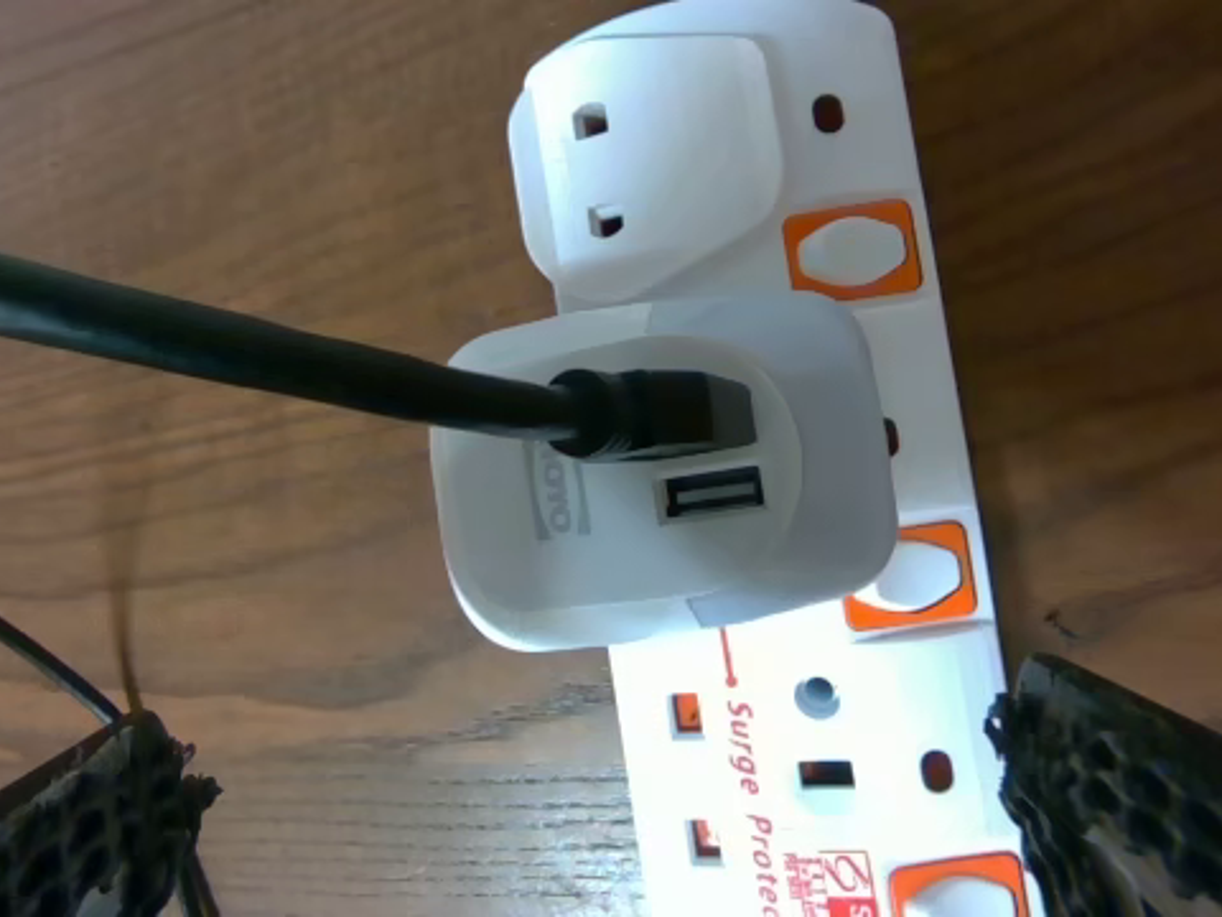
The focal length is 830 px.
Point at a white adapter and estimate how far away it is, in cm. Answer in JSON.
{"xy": [607, 551], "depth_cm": 11.6}
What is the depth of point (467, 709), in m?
0.189
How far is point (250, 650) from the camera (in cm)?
21.0
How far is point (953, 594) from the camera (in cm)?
13.4
